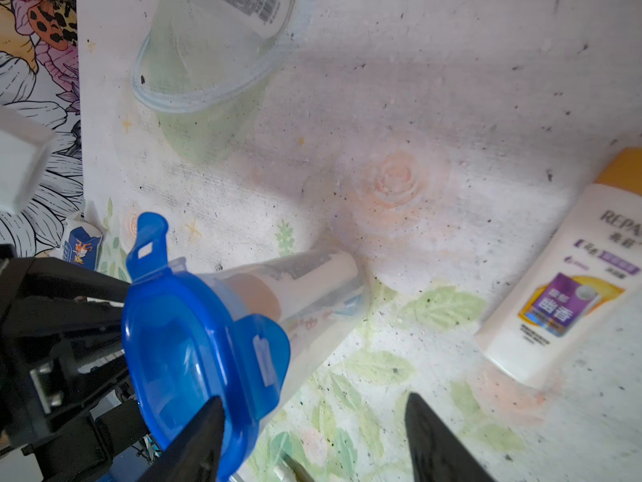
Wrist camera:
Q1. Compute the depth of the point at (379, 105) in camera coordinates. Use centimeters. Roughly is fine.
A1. Around 20 cm.

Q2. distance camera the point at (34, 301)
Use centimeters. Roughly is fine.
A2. 12 cm from the camera.

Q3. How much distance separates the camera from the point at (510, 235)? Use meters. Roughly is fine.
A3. Estimated at 0.17 m.

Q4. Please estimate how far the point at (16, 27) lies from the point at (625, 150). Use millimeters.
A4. Around 723 mm, point to point.

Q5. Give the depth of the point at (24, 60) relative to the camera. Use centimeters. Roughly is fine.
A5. I'd estimate 43 cm.

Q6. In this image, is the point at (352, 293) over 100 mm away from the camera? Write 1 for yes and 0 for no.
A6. 1

